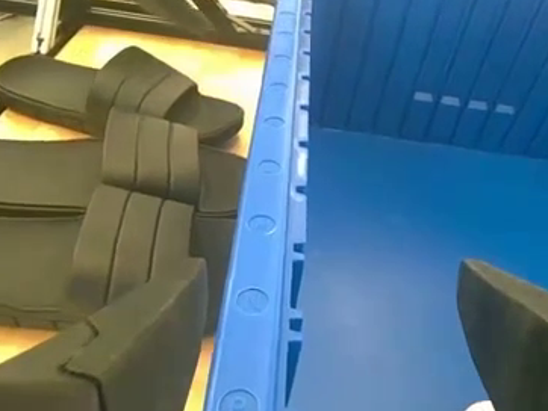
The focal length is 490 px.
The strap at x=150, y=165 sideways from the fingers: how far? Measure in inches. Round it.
left by 5 inches
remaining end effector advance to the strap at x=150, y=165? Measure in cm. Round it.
29 centimetres
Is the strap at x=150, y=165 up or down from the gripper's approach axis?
down
